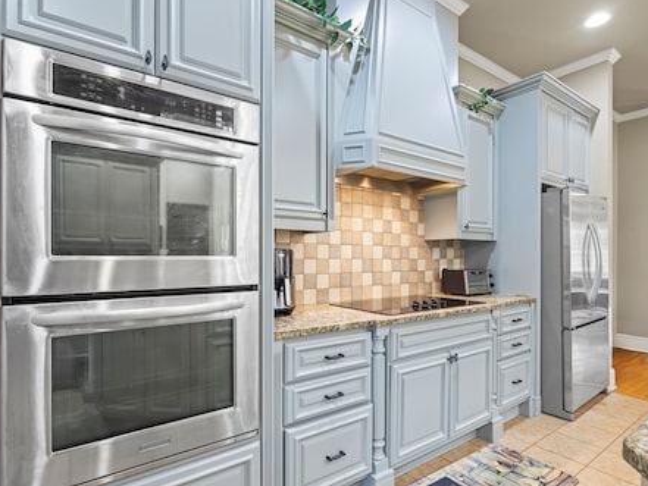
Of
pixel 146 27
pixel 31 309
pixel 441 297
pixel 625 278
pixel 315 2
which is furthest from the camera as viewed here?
pixel 625 278

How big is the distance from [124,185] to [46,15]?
490 mm

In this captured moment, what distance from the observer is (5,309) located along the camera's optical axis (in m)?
1.05

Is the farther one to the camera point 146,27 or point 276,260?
point 276,260

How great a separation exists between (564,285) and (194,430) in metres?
2.70

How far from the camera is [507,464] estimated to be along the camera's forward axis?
221 cm

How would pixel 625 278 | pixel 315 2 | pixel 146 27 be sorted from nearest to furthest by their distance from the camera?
pixel 146 27 < pixel 315 2 < pixel 625 278

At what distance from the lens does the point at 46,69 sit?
112 cm

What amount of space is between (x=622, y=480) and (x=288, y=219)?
2.27 m

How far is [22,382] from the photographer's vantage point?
1.06 m

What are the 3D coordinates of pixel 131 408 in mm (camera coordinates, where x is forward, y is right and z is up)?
(1237, -610, -529)

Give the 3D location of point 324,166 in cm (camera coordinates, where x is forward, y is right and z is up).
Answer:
(205, 0, 39)

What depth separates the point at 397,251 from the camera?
296cm

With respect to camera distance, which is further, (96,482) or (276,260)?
(276,260)

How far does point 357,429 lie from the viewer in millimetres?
1830

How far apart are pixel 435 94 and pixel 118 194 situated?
2.07 m

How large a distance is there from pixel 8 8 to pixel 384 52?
1.77 meters

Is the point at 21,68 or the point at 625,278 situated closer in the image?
the point at 21,68

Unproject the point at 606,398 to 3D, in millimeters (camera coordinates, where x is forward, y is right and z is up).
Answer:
(3272, 2435, -1346)

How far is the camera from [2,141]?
3.47ft

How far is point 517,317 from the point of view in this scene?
9.11 feet

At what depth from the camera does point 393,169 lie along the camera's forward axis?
7.47 feet

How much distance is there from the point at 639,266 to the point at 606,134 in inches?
98.0
